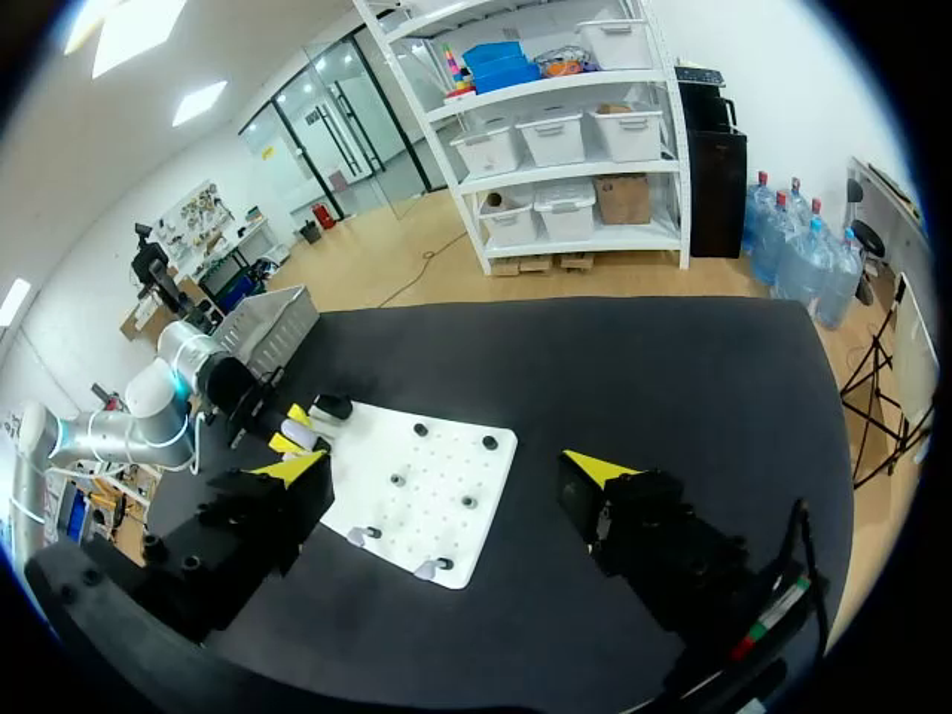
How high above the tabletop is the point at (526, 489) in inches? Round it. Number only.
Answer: 0
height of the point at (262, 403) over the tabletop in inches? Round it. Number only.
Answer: 3
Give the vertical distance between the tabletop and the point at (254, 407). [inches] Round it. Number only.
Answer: 3
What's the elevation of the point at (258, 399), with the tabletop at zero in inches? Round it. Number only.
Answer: 3
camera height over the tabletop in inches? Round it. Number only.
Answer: 11
